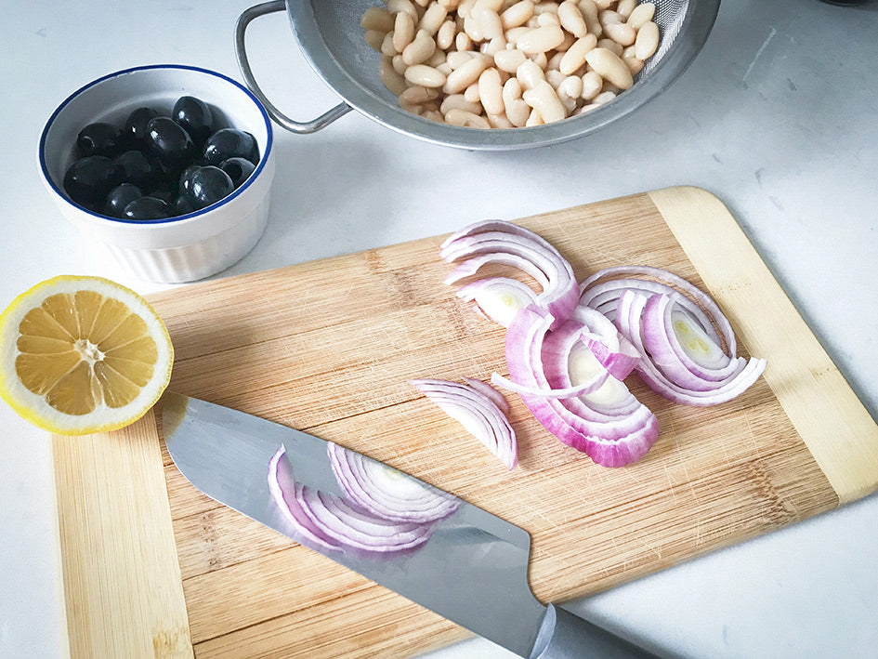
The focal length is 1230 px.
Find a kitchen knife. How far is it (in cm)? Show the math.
Location: (425, 571)
Opposite edges: (161, 407), (648, 656)
Size in the image = sqrt((648 - 161)^2 + (656 - 407)^2) = 547 px
True size ≈ 19.2 cm
Distance from the camera = focal length * true size / size in the image = 1230 * 19.2 / 547 = 43.2 cm
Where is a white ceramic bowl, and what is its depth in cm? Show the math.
Location: (181, 232)
Opposite edges: (88, 84), (239, 258)
Size in the image = sqrt((239 - 88)^2 + (258 - 84)^2) = 230 px
True size ≈ 9.0 cm
Distance from the camera = focal length * true size / size in the image = 1230 * 9.0 / 230 = 48.1 cm
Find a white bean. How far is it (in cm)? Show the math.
Location: (540, 39)
Opposite edges: (516, 46), (563, 32)
Size in the image = sqrt((563 - 516)^2 + (46 - 32)^2) = 49 px
True size ≈ 2.1 cm
Distance from the camera = focal length * true size / size in the image = 1230 * 2.1 / 49 = 52.7 cm
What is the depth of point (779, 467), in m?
0.460
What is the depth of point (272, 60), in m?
0.589
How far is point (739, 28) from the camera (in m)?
0.627
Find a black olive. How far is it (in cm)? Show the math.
Location: (92, 179)
Opposite edges: (67, 192), (120, 166)
Size in the image = sqrt((120 - 67)^2 + (192 - 166)^2) = 59 px
True size ≈ 2.2 cm
Distance from the camera = focal length * true size / size in the image = 1230 * 2.2 / 59 = 45.9 cm
